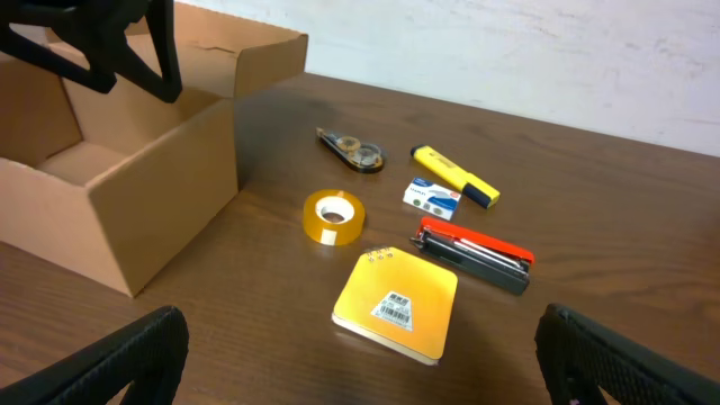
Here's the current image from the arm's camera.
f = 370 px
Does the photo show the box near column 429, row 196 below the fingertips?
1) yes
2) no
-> 2
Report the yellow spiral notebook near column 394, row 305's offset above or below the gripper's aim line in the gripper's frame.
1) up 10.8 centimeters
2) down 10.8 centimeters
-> 2
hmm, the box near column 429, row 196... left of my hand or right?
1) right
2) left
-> 1
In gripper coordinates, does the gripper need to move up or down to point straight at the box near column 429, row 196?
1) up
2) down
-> 2
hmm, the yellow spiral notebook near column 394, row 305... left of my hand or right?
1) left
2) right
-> 2
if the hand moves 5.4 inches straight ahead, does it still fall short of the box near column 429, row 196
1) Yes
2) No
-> 1
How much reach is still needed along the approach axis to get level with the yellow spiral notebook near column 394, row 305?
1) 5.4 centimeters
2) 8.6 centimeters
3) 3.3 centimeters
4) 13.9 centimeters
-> 4
